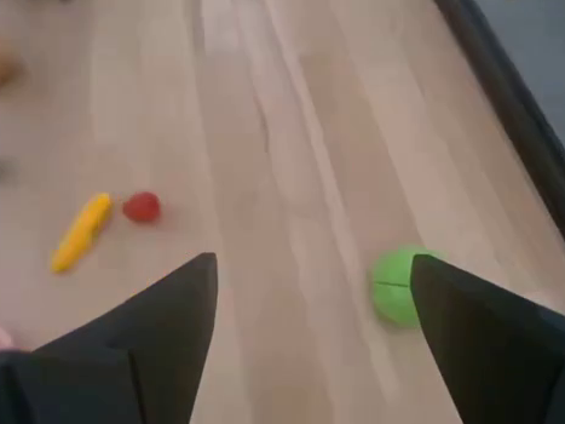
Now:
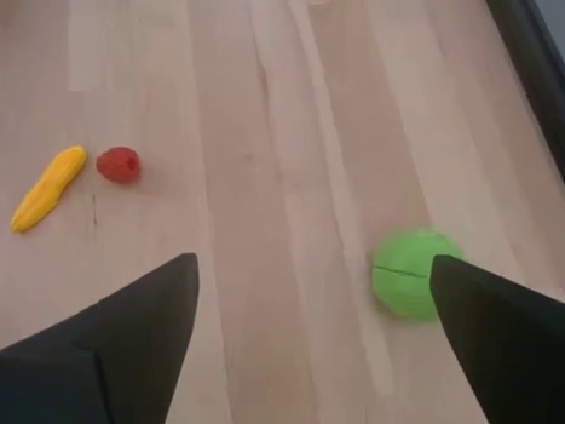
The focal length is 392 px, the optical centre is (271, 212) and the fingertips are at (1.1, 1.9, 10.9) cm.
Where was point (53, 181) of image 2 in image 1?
[86, 225]
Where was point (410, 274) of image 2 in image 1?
[403, 285]
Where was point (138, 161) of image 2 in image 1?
[159, 204]
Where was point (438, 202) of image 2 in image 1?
[427, 222]
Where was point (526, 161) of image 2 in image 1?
[506, 182]
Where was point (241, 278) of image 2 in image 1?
[254, 298]
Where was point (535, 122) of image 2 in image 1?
[512, 148]
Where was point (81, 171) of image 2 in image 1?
[109, 215]
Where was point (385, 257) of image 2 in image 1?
[381, 273]
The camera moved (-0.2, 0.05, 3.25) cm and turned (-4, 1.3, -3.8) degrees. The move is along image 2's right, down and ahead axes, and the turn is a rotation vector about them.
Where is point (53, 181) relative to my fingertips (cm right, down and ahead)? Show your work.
Match in image 1: (86, 225)
Lens distortion: small
Corrected for the turn = (86, 225) rotated by (4, -1.3, 3.8) degrees = (75, 185)
Shift in x = 75 - 53 = 22 px
Pixels from centre = 75 - 271 = -196 px
Depth = (focal length · move right - pixels from centre · move ahead) / shift = (392 · (-0.2) - (-196) · 3.25) / 22 = (-78.4 - (-637)) / 22 = 558.6 / 22 = 25.4 cm
Right of the camera = (x - centre x) · depth / focal length = (53 - 271) · 25.4 / 392 = -14.1 cm
Down from the camera = (y - centre y) · depth / focal length = (181 - 212) · 25.4 / 392 = -2.0 cm
From the fingertips = (right, down, depth) - fingertips = (-14.1, -2.0, 25.4) - (1.1, 1.9, 10.9) = (-15.2, -3.9, 14.5) cm
If I closed now, would that point be between the fingertips? no
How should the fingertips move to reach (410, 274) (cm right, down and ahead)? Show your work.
Match in image 1: (403, 285)
Lens distortion: small
Corrected for the turn = (403, 285) rotated by (4, -1.3, 3.8) degrees = (388, 265)
Shift in x = 388 - 410 = -22 px
Pixels from centre = 388 - 271 = 117 px
Depth = (focal length · move right - pixels from centre · move ahead) / shift = (392 · (-0.2) - 117 · 3.25) / (-22) = (-78.4 - 380.25) / (-22) = -458.65 / (-22) = 20.8 cm
Right of the camera = (x - centre x) · depth / focal length = (410 - 271) · 20.8 / 392 = 7.4 cm
Down from the camera = (y - centre y) · depth / focal length = (274 - 212) · 20.8 / 392 = 3.3 cm
From the fingertips = (right, down, depth) - fingertips = (7.4, 3.3, 20.8) - (1.1, 1.9, 10.9) = (6.3, 1.4, 9.9) cm
If I closed now, would that point be between the fingertips? no
